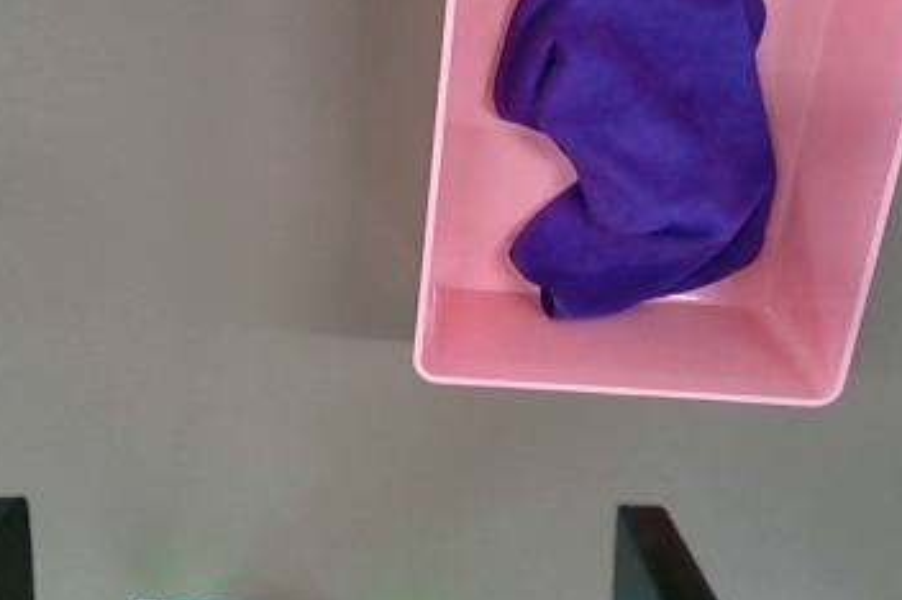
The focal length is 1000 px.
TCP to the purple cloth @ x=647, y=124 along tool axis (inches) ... 16.4
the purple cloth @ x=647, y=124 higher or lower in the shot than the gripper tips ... higher
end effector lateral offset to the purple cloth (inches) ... 6.2 to the right
